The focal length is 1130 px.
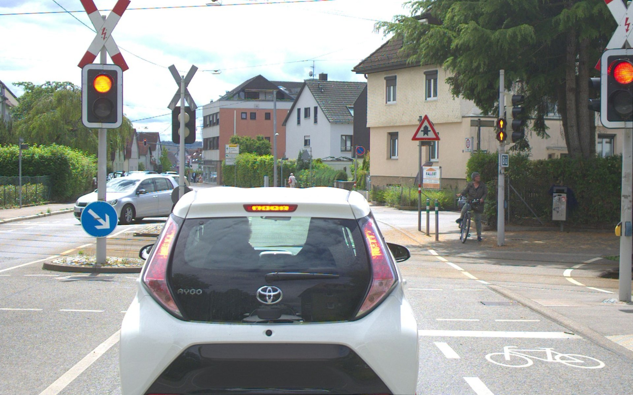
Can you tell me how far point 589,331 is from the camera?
11.8 meters

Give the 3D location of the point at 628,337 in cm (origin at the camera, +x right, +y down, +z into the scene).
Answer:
(312, 142, 1123)

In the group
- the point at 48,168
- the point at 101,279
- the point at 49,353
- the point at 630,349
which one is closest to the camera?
the point at 49,353

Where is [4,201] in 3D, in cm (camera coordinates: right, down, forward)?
(-1209, 32, 4403)

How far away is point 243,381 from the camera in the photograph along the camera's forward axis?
5.86 m

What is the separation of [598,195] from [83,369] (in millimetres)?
21643

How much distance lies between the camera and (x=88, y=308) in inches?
514

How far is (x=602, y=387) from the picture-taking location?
8.59 m

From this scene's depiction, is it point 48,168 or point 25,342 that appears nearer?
point 25,342

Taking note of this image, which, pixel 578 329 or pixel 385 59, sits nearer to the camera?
pixel 578 329

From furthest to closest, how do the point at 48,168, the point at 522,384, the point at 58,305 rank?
the point at 48,168, the point at 58,305, the point at 522,384

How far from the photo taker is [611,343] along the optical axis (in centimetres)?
1097

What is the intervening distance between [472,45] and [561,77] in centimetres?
293

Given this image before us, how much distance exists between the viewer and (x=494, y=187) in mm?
27153

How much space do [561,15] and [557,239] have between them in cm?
585

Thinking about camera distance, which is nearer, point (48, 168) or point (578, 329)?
point (578, 329)

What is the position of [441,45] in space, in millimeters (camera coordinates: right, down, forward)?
(3063, -3533, 27178)

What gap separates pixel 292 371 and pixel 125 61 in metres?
13.0

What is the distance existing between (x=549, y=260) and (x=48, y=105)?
5670 cm

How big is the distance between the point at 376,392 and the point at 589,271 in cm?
1606

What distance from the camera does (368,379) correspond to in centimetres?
579

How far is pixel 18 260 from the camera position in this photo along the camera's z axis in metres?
20.4

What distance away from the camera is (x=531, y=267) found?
22.0 m
